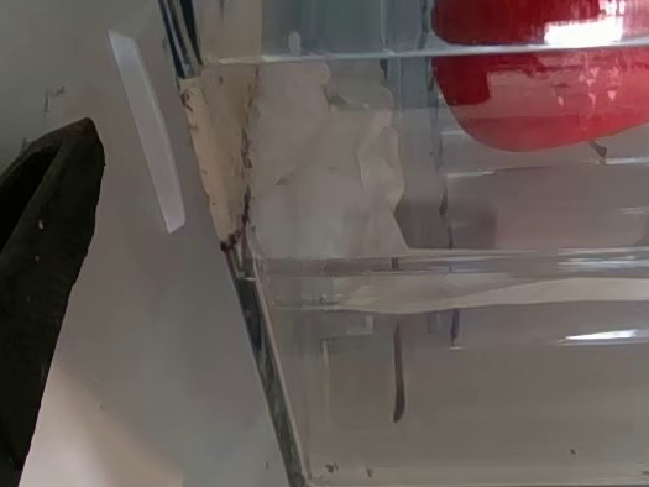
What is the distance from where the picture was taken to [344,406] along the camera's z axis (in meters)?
0.215

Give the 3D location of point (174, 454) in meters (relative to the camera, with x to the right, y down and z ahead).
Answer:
(-0.036, 0.050, 0.200)

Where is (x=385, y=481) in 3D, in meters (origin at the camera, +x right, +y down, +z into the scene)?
(0.015, 0.060, 0.212)

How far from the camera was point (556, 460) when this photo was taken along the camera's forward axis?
8.38 inches

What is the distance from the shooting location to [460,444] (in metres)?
0.214

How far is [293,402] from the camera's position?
0.206m

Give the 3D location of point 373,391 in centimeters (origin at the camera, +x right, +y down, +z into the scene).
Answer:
(1.3, 3.8, 21.8)

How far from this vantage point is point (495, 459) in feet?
0.700

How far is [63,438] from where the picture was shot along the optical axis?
17.2 centimetres

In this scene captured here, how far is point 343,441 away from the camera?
0.214 metres

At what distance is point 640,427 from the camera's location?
215 mm

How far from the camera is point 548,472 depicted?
0.695ft
